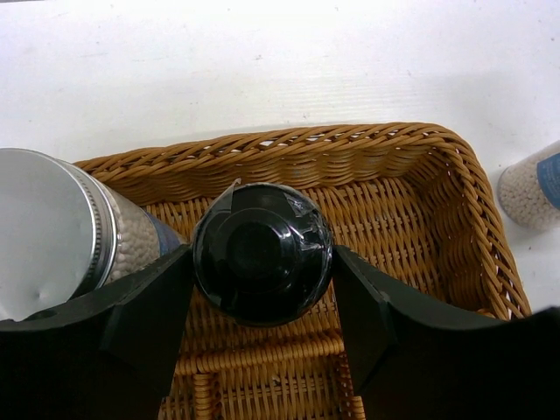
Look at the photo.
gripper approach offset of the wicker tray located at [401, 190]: 3.8 inches
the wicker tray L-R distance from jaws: 4.0 inches right
